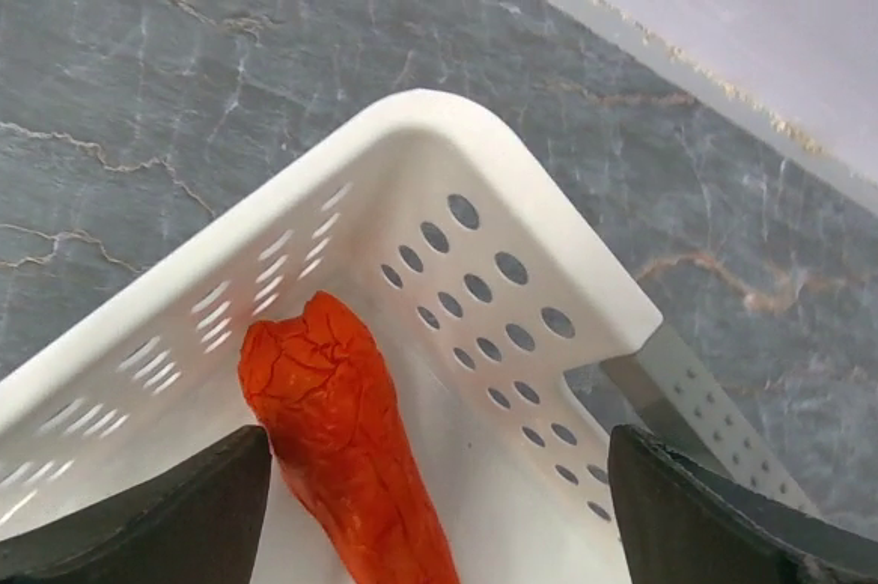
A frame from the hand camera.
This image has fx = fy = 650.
[INFO] Euclidean distance to the food at (318, 383) from fingertips: 1.2 inches
